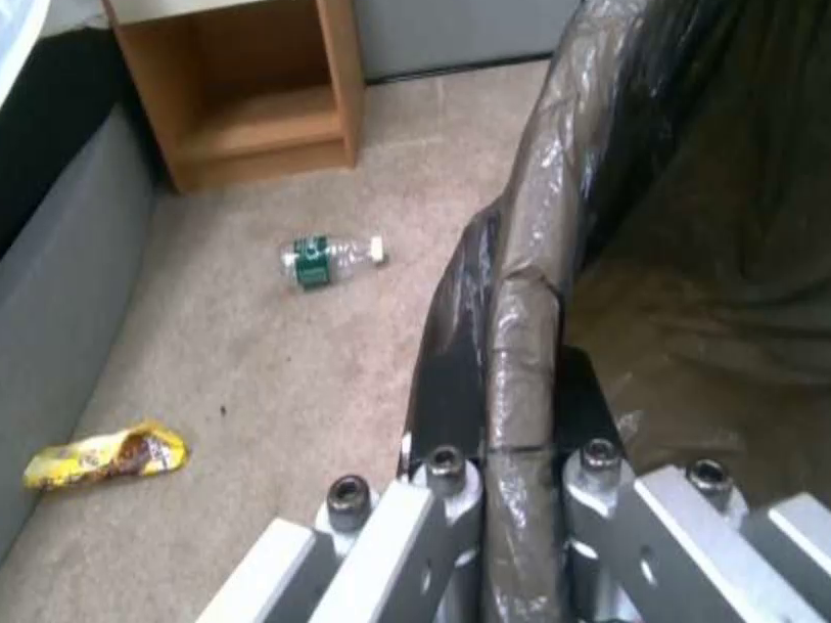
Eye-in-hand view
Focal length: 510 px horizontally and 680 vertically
> Which is nearer to us in this shot, the yellow snack wrapper or the small bottle?
1: the yellow snack wrapper
2: the small bottle
1: the yellow snack wrapper
> Please estimate the real-world length of the small bottle, taking its longest visible dimension.
1: 277 mm
2: 166 mm
2: 166 mm
> Distance of the yellow snack wrapper at [147, 449] relative to the small bottle at [315, 260]?
1: 147 mm
2: 68 mm
3: 317 mm
3: 317 mm
